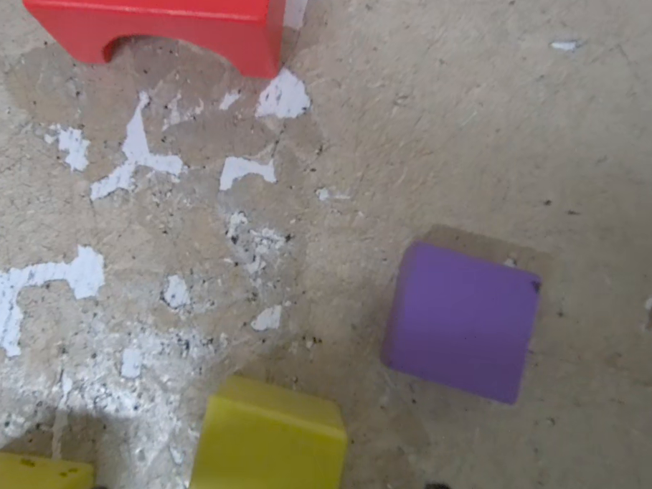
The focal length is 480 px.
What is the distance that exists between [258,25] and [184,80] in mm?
38

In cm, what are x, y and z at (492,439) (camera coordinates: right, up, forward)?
(4.2, -4.7, 13.2)

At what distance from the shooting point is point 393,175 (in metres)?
0.137

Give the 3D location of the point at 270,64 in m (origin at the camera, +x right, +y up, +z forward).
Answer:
(-0.016, 0.046, 0.130)

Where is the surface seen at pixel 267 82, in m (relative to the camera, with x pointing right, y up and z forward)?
(-0.018, 0.044, 0.138)

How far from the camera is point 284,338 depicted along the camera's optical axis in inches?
5.18

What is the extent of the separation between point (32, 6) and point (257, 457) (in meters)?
0.112

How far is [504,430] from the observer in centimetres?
13.2

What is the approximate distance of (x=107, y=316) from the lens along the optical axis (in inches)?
5.12

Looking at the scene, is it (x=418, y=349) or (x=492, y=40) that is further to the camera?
(x=492, y=40)

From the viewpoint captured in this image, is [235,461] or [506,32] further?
[506,32]

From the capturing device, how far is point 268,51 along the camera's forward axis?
0.123m

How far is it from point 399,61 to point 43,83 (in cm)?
10.5

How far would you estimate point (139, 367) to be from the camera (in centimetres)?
12.9

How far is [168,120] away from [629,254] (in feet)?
0.424

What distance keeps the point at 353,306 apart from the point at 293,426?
0.039 metres

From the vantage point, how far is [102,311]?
130mm

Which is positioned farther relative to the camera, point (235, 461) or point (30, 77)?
point (30, 77)

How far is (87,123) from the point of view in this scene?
135 millimetres

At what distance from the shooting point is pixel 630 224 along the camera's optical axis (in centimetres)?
13.8

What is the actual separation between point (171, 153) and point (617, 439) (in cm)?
13.7
